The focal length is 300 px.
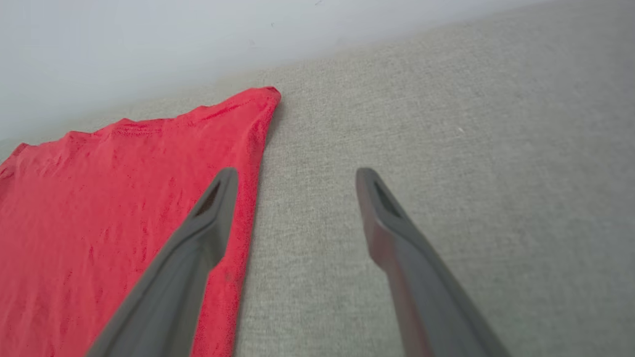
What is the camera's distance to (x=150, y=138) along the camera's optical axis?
0.27 meters

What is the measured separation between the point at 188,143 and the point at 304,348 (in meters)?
0.18

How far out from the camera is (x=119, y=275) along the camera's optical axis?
0.19 metres

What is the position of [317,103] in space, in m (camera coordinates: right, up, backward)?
(0.000, 0.062, -0.246)

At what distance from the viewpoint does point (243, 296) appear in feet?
0.55

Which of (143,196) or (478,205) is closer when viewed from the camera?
(478,205)

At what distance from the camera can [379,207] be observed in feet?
0.30

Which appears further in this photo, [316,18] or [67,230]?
[316,18]

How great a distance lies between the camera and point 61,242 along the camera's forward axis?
22.2 cm

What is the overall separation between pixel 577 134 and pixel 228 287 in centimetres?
22.1

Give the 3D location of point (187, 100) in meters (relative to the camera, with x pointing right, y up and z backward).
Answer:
(-0.137, 0.082, -0.302)

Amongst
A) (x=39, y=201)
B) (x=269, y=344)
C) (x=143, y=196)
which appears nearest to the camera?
(x=269, y=344)

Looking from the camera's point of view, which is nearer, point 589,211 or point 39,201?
point 589,211

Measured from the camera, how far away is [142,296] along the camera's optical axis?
0.197 ft

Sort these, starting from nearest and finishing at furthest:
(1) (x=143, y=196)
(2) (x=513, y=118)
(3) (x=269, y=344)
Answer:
(3) (x=269, y=344) → (2) (x=513, y=118) → (1) (x=143, y=196)

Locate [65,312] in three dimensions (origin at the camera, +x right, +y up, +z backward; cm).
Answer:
(-16.6, -8.9, -18.6)

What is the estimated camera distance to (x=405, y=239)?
0.267 ft

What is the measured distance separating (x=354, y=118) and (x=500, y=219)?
112 mm

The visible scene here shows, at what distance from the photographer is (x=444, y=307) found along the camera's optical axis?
0.222 feet

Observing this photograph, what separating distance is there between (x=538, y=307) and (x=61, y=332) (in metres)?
0.27

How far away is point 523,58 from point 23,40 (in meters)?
0.64

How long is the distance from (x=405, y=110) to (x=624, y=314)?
0.15 m

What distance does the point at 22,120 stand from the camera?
1.748 feet
